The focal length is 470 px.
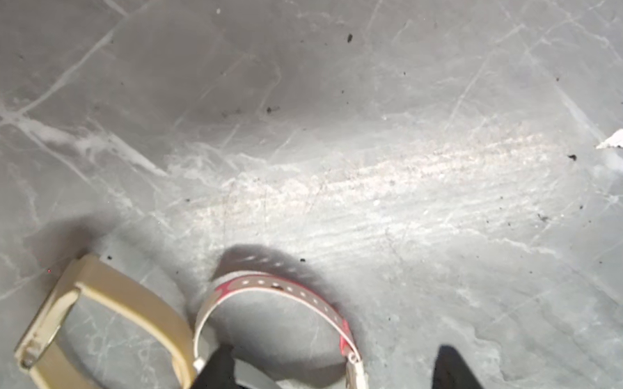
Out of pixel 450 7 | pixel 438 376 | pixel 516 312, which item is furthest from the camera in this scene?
pixel 516 312

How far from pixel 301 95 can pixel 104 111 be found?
2.64 inches

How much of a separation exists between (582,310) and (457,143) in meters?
0.091

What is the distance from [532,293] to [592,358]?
0.044 m

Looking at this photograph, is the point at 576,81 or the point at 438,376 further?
the point at 576,81

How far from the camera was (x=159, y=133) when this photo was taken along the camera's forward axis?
0.166m

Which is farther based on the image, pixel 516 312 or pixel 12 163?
pixel 516 312

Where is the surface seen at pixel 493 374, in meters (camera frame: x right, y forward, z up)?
(0.078, 0.210, -0.069)

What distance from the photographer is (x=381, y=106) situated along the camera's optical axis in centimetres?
16.4

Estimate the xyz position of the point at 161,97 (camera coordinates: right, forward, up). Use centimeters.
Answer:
(-5.1, 16.1, 3.2)

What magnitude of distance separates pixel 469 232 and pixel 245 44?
108 mm

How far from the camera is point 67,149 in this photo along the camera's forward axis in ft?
0.551

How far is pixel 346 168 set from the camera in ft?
0.568

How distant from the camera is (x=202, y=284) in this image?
0.190m

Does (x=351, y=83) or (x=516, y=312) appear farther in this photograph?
(x=516, y=312)

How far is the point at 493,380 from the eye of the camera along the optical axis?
8.33 inches

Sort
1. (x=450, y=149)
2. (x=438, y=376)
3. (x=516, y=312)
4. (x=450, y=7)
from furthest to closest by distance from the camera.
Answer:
1. (x=516, y=312)
2. (x=450, y=149)
3. (x=450, y=7)
4. (x=438, y=376)

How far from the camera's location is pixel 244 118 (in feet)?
0.541

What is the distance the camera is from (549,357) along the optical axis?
208 mm

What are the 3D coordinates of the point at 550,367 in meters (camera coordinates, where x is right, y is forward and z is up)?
(0.104, 0.210, -0.068)

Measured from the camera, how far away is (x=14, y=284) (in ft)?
0.614

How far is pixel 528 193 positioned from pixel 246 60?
0.383 feet

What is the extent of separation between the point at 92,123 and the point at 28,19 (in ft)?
0.121
